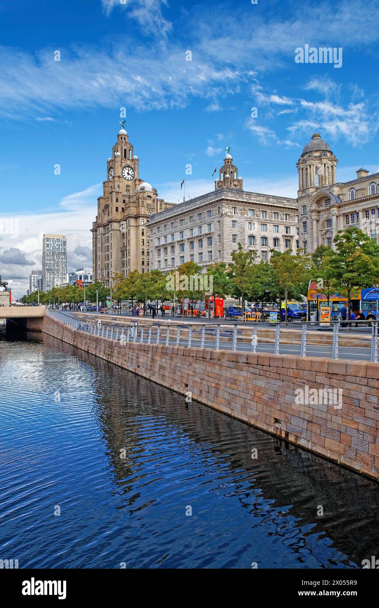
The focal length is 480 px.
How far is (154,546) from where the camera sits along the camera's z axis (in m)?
8.65

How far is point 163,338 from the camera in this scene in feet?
93.5

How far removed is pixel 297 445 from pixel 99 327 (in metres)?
31.7

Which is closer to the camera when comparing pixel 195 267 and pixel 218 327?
pixel 218 327

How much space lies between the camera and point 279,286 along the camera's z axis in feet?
180

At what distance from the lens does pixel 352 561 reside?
815 centimetres

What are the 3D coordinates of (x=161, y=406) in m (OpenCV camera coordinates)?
(-1.21, 4.40, 20.45)

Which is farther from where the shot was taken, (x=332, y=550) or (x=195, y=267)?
(x=195, y=267)

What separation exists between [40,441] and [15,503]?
16.3ft

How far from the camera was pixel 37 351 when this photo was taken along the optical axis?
46.9m

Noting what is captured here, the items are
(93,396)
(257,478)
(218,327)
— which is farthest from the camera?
(93,396)

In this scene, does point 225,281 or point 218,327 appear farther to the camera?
point 225,281

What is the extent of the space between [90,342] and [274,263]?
80.2ft

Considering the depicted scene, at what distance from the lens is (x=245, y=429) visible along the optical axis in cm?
1591

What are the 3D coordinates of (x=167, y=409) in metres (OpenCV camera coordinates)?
(-0.92, 4.38, 19.67)

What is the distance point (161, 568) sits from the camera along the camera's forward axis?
7977mm

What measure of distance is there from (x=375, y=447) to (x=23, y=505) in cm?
788

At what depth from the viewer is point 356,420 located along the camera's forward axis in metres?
11.2

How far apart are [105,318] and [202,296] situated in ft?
46.2

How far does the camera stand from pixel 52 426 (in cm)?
1723

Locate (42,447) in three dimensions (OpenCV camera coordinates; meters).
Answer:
(-4.55, 4.44, 14.68)

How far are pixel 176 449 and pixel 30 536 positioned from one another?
592 cm

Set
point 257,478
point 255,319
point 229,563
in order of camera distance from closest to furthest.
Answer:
1. point 229,563
2. point 257,478
3. point 255,319
